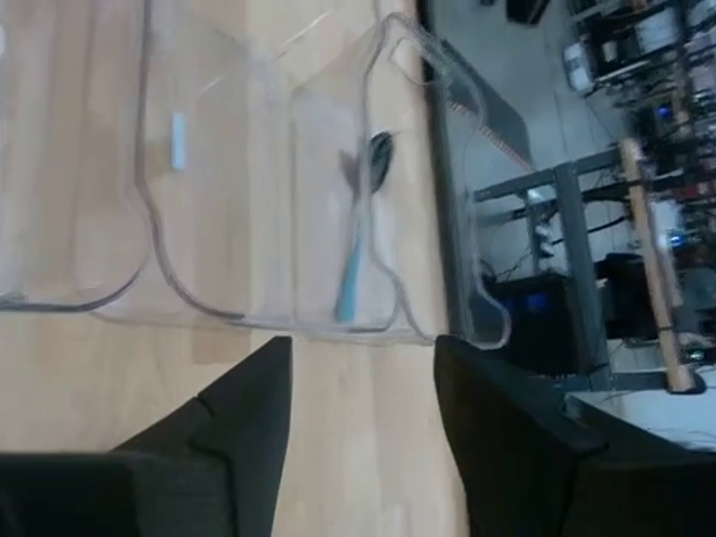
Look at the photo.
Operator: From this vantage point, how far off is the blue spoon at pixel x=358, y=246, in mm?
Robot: 453 millimeters
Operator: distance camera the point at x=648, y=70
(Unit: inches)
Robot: 172.1 inches
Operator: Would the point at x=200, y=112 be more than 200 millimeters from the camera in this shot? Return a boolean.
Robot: true
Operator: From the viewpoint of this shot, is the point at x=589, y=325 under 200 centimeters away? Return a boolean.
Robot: false
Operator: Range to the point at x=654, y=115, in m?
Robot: 4.297 meters
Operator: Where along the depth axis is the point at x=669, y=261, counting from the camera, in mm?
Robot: 2425 millimeters
